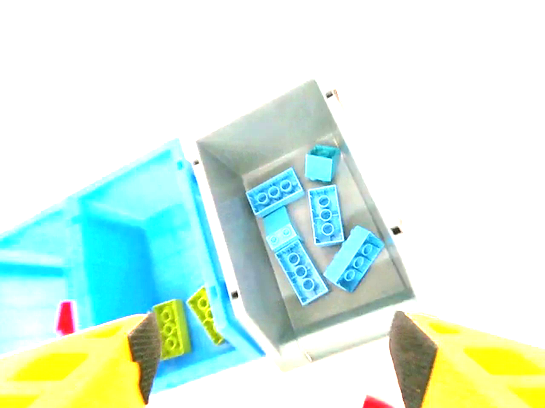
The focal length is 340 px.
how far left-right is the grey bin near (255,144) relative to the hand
Left by 0.7 in

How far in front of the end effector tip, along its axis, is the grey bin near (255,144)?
Approx. 12.1 in

